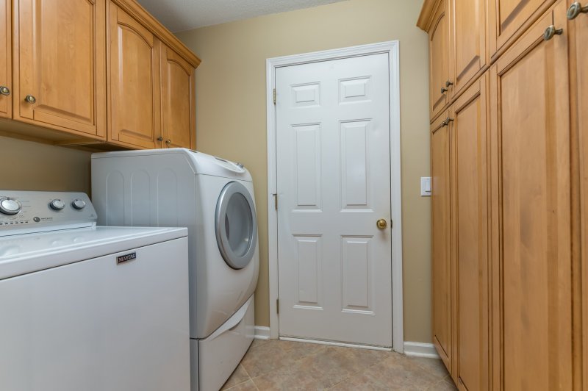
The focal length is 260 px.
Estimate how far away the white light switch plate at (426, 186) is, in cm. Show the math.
Endpoints: (426, 176), (425, 196)
Real size ≈ 13.5 cm
Apparent size = √((426 − 425)² + (196 − 176)²) = 20 px
Depth = focal length × real size ÷ apparent size = 260 × 13.5 ÷ 20 = 175.5 cm
